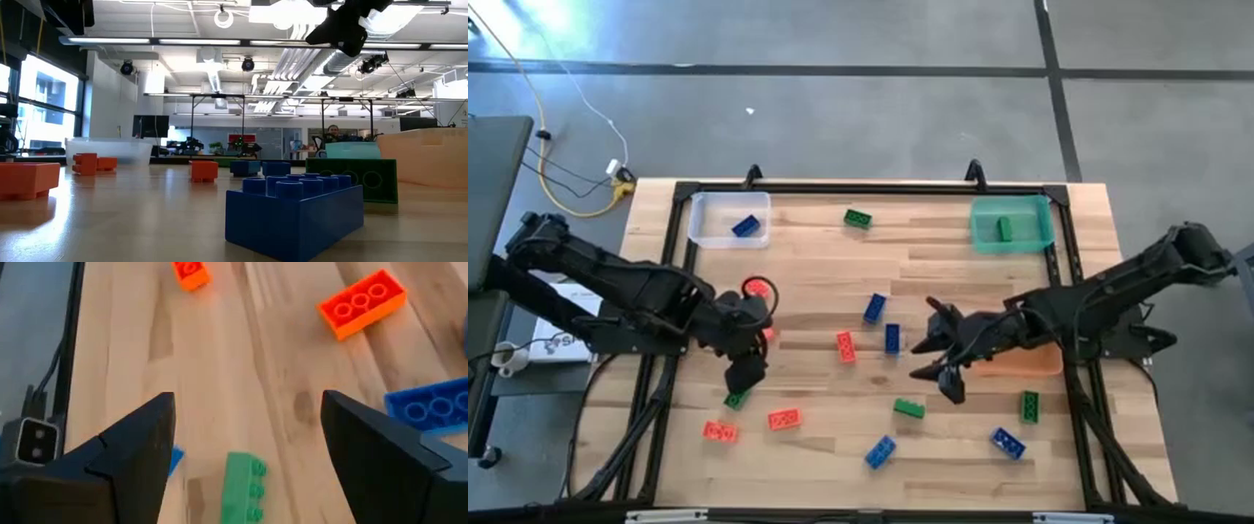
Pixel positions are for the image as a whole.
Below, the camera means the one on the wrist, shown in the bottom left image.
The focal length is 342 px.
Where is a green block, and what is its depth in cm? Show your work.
Pixel: (241, 492)
Edges: (221, 492), (262, 496)
Size in pixels = sqrt((262 - 221)**2 + (496 - 492)**2) = 41 px
Actual size ~ 3.1 cm
Distance = focal length * actual size / size in pixels = 342 * 3.1 / 41 = 25.9 cm
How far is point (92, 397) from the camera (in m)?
0.370
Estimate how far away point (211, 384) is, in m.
0.325
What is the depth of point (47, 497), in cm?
4.1
